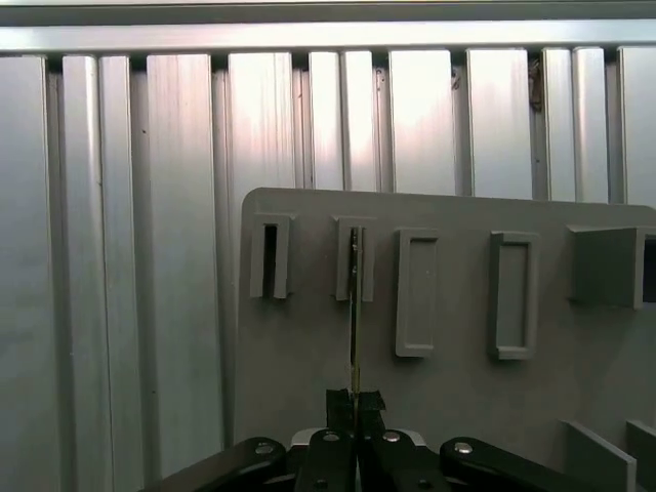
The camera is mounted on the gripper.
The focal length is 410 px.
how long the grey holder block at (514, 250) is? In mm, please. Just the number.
58
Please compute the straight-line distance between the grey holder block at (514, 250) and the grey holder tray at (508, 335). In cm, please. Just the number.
3.9
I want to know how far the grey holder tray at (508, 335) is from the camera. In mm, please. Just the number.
185
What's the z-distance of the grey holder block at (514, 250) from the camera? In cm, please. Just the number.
18.6
